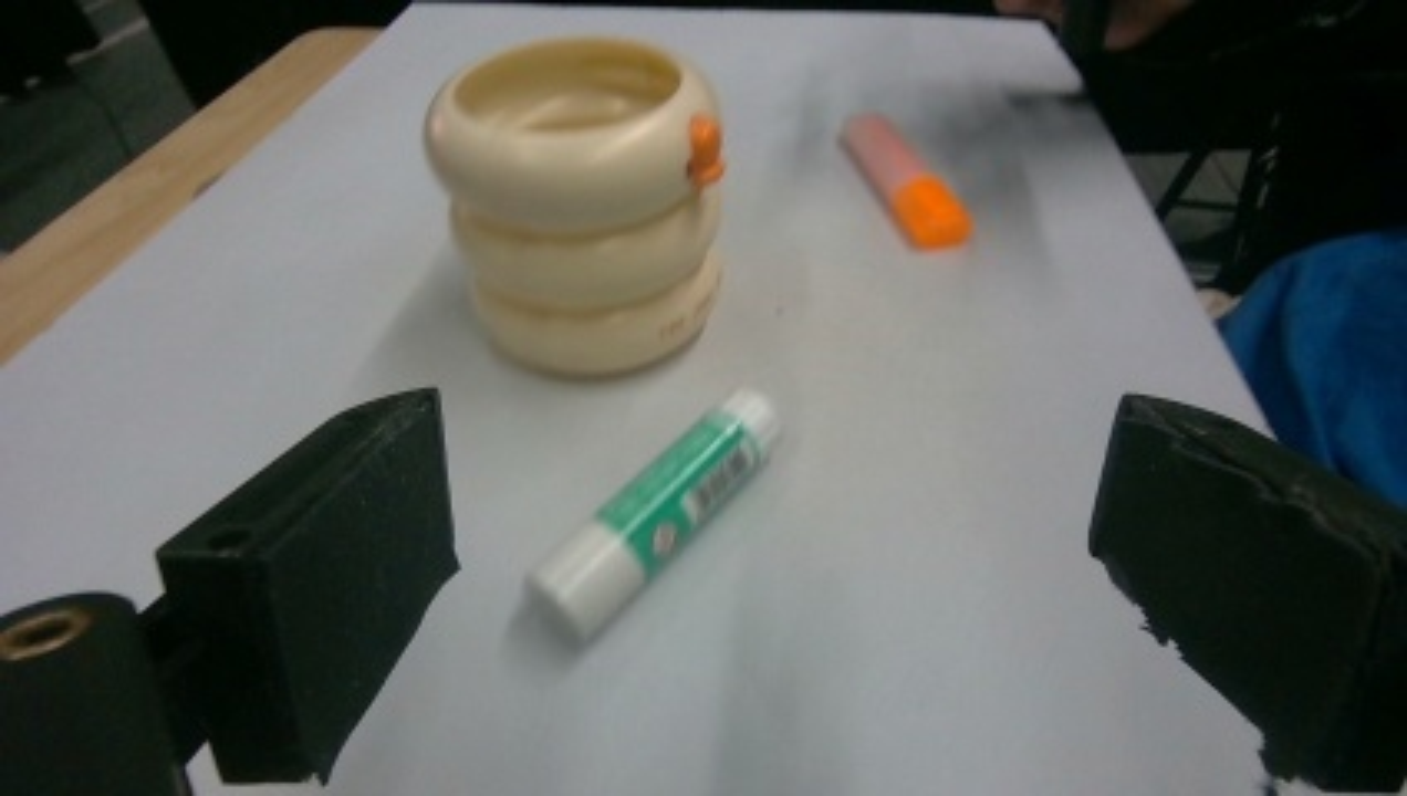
> For the green-and-white glue stick @ (608, 558), is its width over 2 in?
No.
> Next, the distance between the small orange nub @ (705, 131) and the green-and-white glue stick @ (608, 558). Use a full sentence.
Taking depth into account, the small orange nub @ (705, 131) and the green-and-white glue stick @ (608, 558) are 5.5 in apart.
